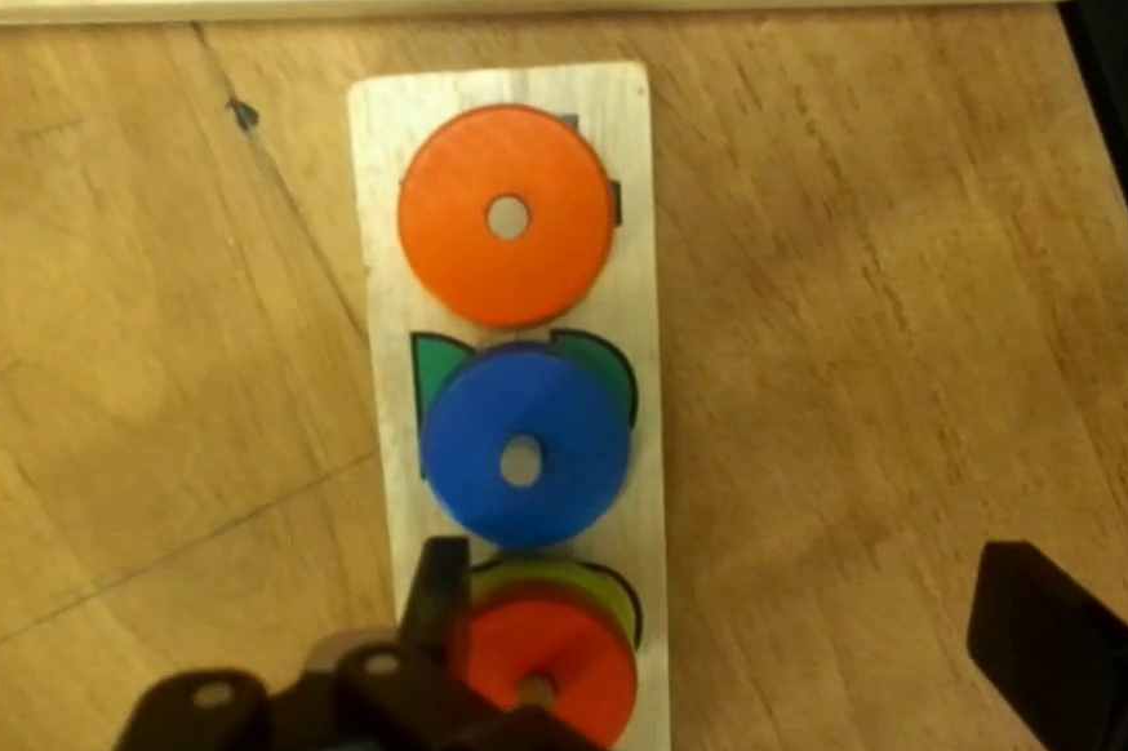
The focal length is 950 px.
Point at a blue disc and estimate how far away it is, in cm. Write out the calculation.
Pixel: (519, 395)
Opposite edges: (441, 392), (610, 505)
Span in the image = √((610 − 441)² + (505 − 392)²) = 203 px
Actual span ≈ 3.6 cm
Distance = focal length × actual span ÷ span in the image = 950 × 3.6 ÷ 203 = 16.8 cm
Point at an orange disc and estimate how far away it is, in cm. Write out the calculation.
Pixel: (507, 156)
Opposite edges: (423, 144), (591, 286)
Span in the image = √((591 − 423)² + (286 − 144)²) = 220 px
Actual span ≈ 3.6 cm
Distance = focal length × actual span ÷ span in the image = 950 × 3.6 ÷ 220 = 15.5 cm
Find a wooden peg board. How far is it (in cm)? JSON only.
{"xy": [404, 105], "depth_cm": 16.5}
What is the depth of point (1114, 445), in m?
0.192
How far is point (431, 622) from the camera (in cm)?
12.8
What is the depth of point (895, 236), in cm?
18.2
